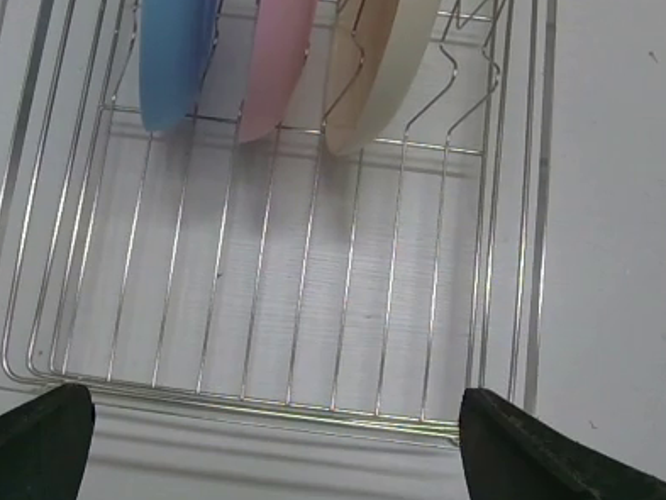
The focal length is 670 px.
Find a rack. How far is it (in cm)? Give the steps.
Location: (185, 270)
Edges: (12, 155), (532, 178)
Size in the image = sqrt((532 - 12)^2 + (178 - 155)^2) = 521 px
True size ≈ 38.7 cm
Distance = focal length * true size / size in the image = 670 * 38.7 / 521 = 49.8 cm
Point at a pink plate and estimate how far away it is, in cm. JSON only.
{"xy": [295, 7], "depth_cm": 33.2}
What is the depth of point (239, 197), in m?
0.489
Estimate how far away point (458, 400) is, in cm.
46.5
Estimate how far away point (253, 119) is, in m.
0.387
